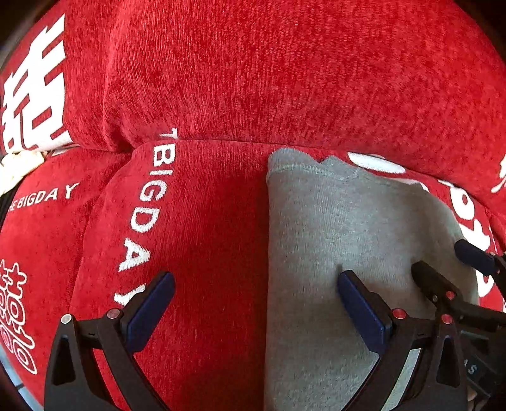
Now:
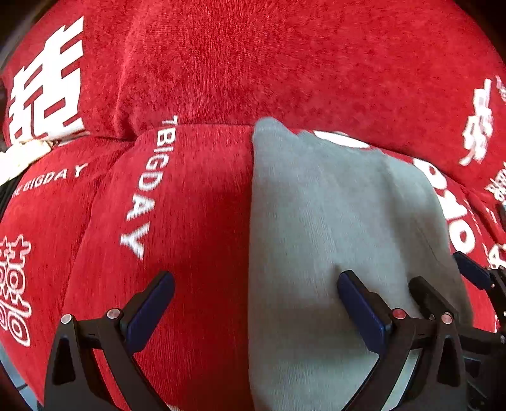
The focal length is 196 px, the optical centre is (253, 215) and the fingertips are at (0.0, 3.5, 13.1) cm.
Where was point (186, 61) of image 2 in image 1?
[182, 59]
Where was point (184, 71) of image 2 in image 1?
[180, 74]
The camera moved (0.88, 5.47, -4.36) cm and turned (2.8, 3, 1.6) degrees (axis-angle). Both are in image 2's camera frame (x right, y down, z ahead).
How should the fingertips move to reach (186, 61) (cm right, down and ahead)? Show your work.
Match in image 1: (182, 59)
Lens distortion: too large to triangulate
Depth by eye ≈ 15.9 cm
Right of the camera ≈ -7.5 cm
Down from the camera ≈ -17.3 cm
Offset = (right, down, depth) − fingertips = (-7.5, -17.3, 15.9) − (0.0, 3.5, 13.1) = (-7.5, -20.8, 2.8) cm
Between the fingers? no
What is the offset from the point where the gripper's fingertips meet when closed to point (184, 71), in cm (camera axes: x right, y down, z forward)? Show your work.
Match in image 1: (180, 74)
Lens distortion: too large to triangulate
Depth by eye ≈ 17.0 cm
Right of the camera ≈ -8.0 cm
Down from the camera ≈ -16.5 cm
Offset = (right, down, depth) − fingertips = (-8.0, -16.5, 17.0) − (0.0, 3.5, 13.1) = (-8.0, -20.0, 3.9) cm
Between the fingers? no
